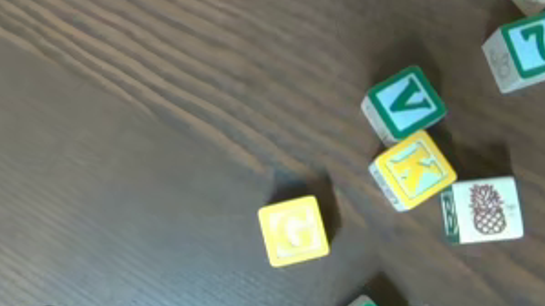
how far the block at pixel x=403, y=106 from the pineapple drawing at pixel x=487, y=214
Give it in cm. approximately 6.6 centimeters
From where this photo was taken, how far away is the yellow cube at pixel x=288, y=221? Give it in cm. approximately 29.8 centimeters
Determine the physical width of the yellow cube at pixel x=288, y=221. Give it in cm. approximately 2.9 centimeters
